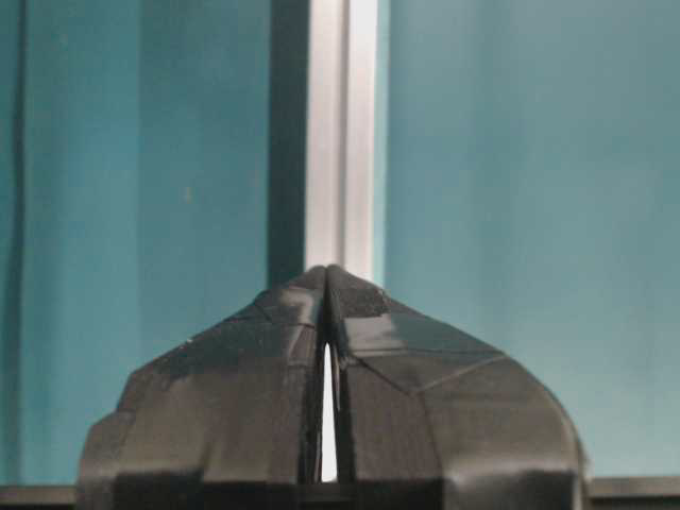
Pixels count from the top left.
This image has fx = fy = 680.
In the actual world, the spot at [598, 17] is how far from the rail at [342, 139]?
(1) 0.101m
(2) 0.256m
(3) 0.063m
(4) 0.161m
4
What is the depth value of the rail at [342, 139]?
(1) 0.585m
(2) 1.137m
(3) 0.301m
3
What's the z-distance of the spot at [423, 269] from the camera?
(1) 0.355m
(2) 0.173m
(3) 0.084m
1
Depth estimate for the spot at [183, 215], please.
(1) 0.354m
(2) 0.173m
1
